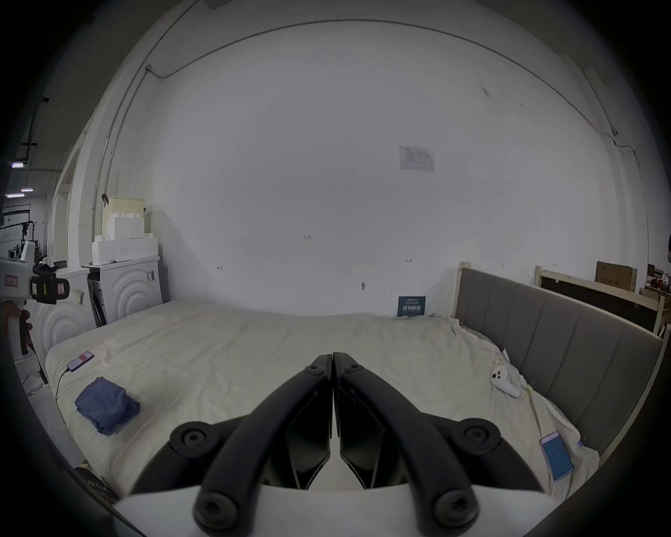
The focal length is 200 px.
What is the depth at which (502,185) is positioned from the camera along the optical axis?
99.0 centimetres

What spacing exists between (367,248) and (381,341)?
539 mm

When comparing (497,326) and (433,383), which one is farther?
(497,326)

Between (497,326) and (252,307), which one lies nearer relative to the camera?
(497,326)

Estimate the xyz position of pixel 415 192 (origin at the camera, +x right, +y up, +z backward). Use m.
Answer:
(0.474, 0.456, -1.066)

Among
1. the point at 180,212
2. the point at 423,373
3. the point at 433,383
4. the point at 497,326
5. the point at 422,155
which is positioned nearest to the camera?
the point at 433,383

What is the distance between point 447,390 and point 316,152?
4.309 ft

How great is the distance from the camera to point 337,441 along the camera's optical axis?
33.4cm

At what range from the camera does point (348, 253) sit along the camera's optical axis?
1145 mm

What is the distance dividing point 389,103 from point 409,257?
1.04 meters

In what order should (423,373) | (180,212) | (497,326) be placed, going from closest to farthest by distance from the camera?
(423,373) → (497,326) → (180,212)

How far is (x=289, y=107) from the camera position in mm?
1027

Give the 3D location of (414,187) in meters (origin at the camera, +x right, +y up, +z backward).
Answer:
(0.469, 0.488, -1.063)

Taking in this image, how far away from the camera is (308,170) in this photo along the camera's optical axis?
1092 mm

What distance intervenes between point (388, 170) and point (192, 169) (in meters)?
1.43

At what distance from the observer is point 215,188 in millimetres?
1147

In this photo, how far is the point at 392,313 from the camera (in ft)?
3.83

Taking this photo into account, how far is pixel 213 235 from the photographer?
47.09 inches

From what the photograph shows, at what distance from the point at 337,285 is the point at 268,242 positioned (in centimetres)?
49.7

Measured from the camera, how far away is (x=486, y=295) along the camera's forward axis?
72.8cm

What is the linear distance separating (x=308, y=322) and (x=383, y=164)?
3.311ft

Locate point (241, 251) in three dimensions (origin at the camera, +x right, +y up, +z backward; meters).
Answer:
(-0.614, 0.116, -1.193)
